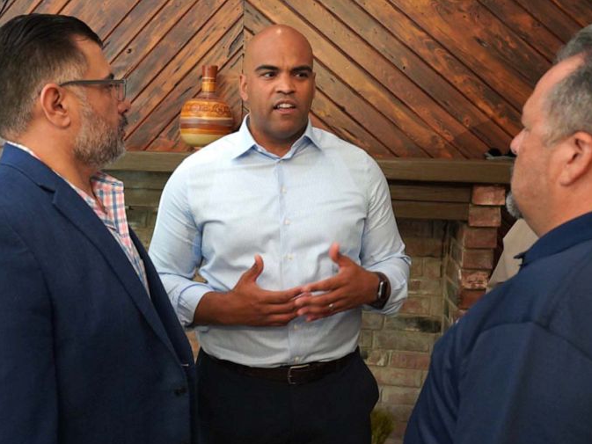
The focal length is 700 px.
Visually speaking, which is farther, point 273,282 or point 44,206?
point 273,282

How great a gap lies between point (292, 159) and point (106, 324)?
0.98m

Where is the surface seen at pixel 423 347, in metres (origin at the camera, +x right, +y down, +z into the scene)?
(0.57, 0.57, 3.18)

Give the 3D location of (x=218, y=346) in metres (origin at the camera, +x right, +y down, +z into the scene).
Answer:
(-0.22, 0.36, 2.02)

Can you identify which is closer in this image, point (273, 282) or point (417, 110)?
point (273, 282)

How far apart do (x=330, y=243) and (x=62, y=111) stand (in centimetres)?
91

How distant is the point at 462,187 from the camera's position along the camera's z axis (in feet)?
9.28

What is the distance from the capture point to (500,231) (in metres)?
3.11

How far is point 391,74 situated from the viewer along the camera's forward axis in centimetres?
300

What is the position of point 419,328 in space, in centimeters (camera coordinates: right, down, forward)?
(55, 48, 317)

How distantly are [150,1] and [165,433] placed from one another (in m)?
2.20

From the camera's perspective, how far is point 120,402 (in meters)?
1.33

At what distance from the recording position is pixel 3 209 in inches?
46.0

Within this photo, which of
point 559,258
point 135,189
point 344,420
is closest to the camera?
point 559,258

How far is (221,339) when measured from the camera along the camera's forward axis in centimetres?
201

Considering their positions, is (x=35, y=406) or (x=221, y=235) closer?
(x=35, y=406)

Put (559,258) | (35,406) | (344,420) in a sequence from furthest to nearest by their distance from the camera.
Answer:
(344,420) → (35,406) → (559,258)

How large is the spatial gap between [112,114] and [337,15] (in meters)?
1.74

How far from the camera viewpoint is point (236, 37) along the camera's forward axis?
305cm

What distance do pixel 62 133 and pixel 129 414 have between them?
0.57 metres

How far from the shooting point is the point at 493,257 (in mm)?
2886

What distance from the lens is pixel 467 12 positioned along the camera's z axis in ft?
9.69

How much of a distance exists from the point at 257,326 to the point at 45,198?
83 centimetres
